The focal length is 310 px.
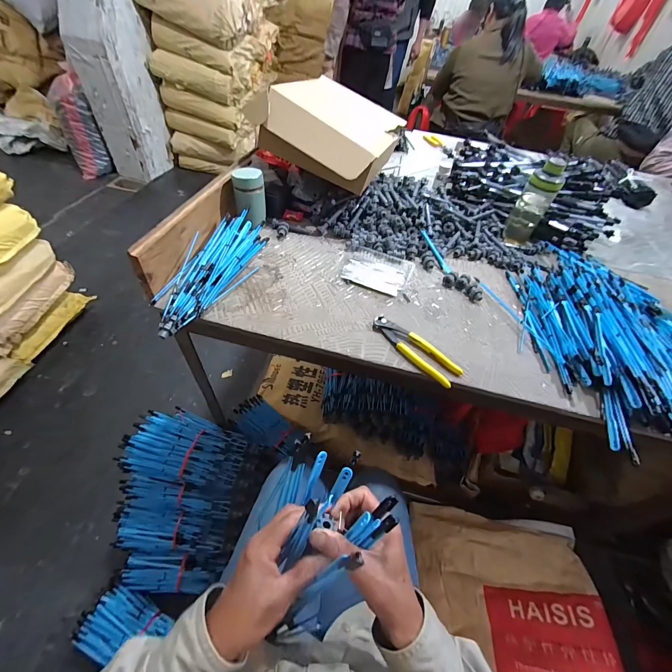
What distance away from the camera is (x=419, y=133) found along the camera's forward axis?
1186 millimetres

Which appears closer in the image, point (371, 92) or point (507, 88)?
point (507, 88)

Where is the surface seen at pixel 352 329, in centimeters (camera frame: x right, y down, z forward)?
(2.8, -1.1, 54.3)

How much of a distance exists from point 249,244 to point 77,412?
3.388ft

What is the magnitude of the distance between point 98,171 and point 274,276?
2.297 meters

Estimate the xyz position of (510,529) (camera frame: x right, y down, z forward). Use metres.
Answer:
(0.453, 0.502, 0.805)

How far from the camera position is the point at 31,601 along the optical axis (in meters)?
0.817

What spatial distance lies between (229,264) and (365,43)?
2.080 meters

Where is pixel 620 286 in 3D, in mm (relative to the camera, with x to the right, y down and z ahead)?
(525, -92, 571)

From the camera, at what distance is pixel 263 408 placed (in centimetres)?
98.1

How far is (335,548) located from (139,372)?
4.285 feet

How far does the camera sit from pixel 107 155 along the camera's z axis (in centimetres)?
205.1

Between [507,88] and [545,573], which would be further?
[507,88]

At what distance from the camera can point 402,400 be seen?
83.8cm

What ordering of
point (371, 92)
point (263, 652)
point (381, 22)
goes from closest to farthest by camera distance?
point (263, 652), point (381, 22), point (371, 92)

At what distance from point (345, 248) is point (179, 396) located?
0.932m

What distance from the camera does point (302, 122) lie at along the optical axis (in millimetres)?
636

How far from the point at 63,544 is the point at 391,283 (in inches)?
46.64

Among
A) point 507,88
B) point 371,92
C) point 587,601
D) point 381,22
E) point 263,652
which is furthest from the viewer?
point 371,92

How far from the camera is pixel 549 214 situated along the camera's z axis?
0.756 metres

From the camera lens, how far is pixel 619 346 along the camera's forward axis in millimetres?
496

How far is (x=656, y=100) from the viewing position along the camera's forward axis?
4.598 feet

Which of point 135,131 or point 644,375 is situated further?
point 135,131
